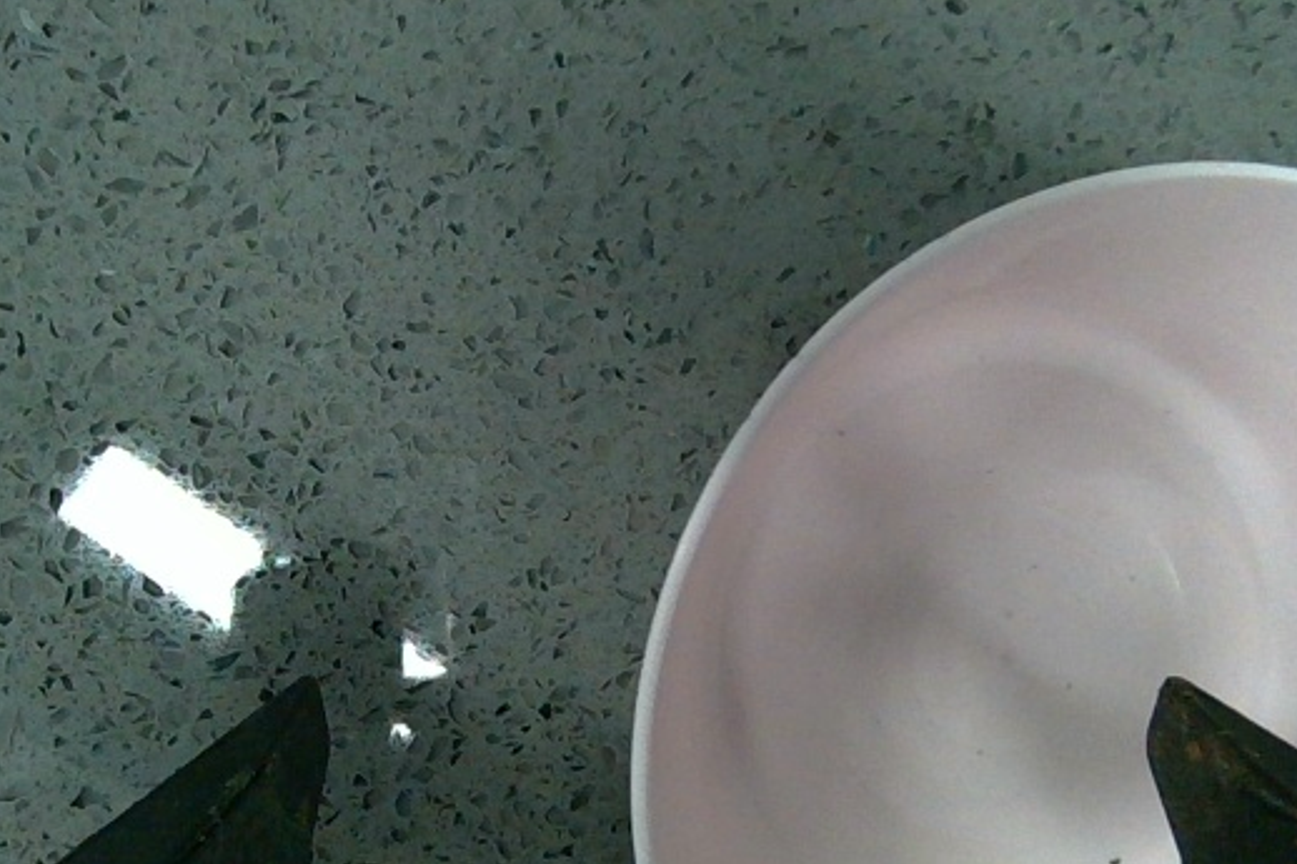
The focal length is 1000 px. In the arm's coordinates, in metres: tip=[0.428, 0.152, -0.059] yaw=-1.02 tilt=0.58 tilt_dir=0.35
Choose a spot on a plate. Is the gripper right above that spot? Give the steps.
Plate: pixel (1112, 444)
Spot straight below the gripper: (663, 658)
Gap right in the image ≈ 0.063 m
Gap up in the image ≈ 0.030 m
Image right, in the arm's axes = (cos(yaw), sin(yaw)) = (cos(-1.02), sin(-1.02)) = (0.523, -0.852)
Image up, in the arm's axes = (-sin(yaw), cos(yaw)) = (0.852, 0.523)
Move = gap right × image right + gap up × image up = 0.063 × (0.523, -0.852) + 0.030 × (0.852, 0.523) = (0.059, -0.038) m
Target = tip + move = (0.428, 0.152) + (0.059, -0.038) = (0.487, 0.114) m
Length of the move = √(0.059² + (-0.038)²) = 0.070 m
Lined up (within 0.02 m)? 0.070 ≥ 0.02, so no
